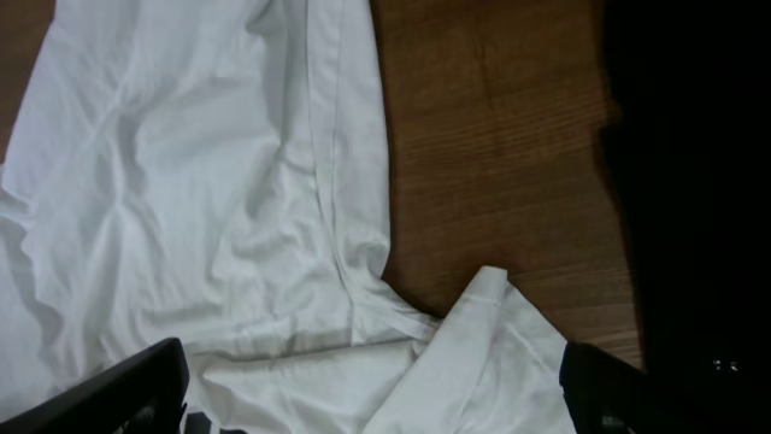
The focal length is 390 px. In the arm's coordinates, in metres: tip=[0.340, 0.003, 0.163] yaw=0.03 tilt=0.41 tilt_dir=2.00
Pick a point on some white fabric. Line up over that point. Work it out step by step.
White fabric: pixel (194, 192)
Spot straight below the gripper: (426, 255)
Error right in the picture ≈ -0.177 m
Error up in the picture ≈ 0.041 m
Picture right, in the arm's axes = (cos(yaw), sin(yaw)) = (cos(0.03), sin(0.03)) = (1.000, 0.030)
Picture up, in the arm's axes = (-sin(yaw), cos(yaw)) = (-0.030, 1.000)
Move = error right · picture right + error up · picture up = -0.177 · (1.000, 0.030) + 0.041 · (-0.030, 1.000) = (-0.178, 0.036) m
Goal = tip + move = (0.340, 0.003) + (-0.178, 0.036) = (0.162, 0.039) m
Length of the move = √((-0.178)² + 0.036²) = 0.182 m
Lined up before the move (within 0.02 m)? 0.182 ≥ 0.02, so no
